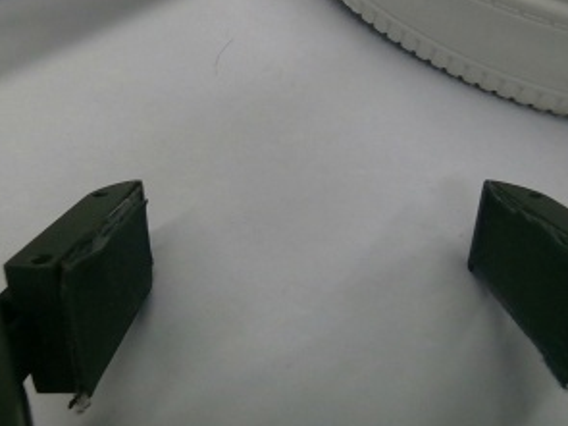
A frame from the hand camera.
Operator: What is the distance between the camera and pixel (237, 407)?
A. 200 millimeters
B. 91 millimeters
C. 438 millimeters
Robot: B
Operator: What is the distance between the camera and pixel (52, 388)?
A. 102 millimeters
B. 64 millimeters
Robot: B
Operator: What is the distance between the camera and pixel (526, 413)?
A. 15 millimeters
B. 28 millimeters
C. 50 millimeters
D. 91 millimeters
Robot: D
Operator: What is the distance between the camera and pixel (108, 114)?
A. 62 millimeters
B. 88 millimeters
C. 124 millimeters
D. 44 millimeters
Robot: C
